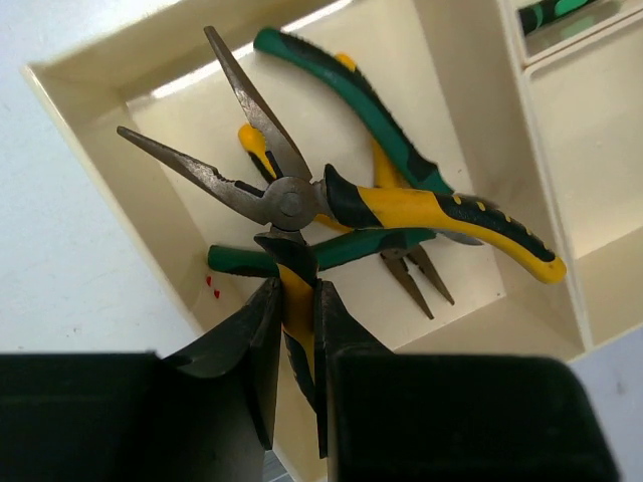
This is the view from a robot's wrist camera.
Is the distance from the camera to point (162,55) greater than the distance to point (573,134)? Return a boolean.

False

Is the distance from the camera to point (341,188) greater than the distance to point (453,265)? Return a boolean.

False

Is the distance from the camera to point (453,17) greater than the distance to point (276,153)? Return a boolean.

True

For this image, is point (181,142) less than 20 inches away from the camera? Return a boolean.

True

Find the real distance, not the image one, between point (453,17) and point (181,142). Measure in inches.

~5.8 inches.

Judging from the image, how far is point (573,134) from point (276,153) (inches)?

~8.3 inches.

